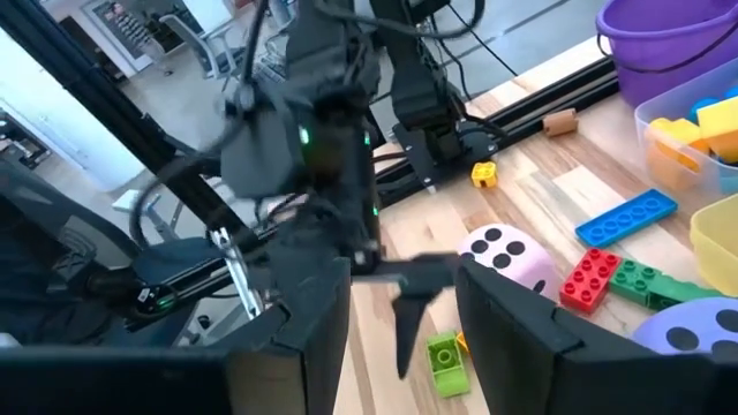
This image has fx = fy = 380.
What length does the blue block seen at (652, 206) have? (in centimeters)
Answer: 10.0 centimeters
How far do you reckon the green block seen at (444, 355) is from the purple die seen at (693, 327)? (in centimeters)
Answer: 20.5 centimeters
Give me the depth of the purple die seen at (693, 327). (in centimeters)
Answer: 25.4 centimeters
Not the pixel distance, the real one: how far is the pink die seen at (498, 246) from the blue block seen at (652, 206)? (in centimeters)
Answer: 18.8 centimeters
